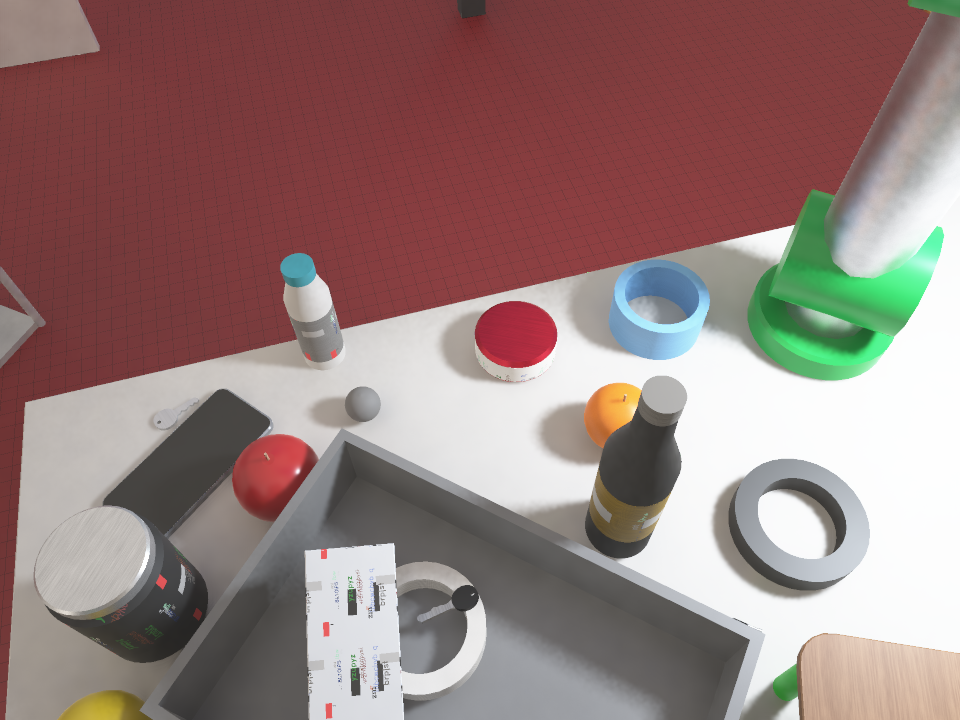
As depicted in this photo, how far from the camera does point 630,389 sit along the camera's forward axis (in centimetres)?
71.2

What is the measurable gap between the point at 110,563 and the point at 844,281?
25.66 inches

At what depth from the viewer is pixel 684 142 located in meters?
2.16

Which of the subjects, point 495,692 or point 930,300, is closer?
point 495,692

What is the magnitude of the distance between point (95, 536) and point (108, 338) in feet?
4.57

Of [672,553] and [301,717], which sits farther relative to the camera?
[672,553]

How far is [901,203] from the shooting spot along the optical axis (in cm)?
60.0

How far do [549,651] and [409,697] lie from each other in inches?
4.72

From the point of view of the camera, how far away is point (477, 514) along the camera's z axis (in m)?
0.65

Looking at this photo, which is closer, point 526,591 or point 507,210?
point 526,591

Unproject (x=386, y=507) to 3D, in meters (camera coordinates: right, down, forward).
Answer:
(-0.087, 0.137, 0.710)

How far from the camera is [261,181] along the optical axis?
6.885 feet

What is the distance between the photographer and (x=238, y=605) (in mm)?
606

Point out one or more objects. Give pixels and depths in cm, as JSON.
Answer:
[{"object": "jar", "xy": [121, 584], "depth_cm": 54.1}, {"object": "ball", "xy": [362, 404], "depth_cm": 73.8}]

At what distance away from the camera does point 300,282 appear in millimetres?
694

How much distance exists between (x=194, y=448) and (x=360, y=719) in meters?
0.34

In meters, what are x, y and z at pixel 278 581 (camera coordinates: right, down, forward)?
(-0.173, 0.191, 0.658)

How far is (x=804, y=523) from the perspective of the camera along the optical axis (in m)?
0.70
